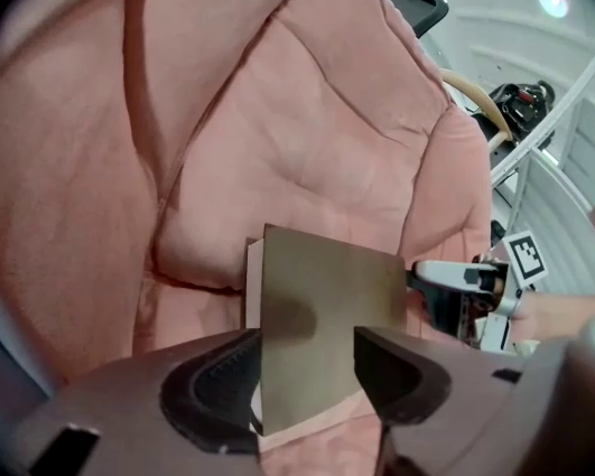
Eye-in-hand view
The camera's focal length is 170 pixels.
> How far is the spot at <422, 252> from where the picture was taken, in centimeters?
29 centimeters
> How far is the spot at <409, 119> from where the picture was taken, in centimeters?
24 centimeters
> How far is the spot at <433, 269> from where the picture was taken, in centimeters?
16 centimeters
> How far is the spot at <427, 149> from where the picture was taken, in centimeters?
27 centimeters
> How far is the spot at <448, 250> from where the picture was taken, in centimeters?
26 centimeters
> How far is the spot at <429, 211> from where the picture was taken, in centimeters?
28 centimeters
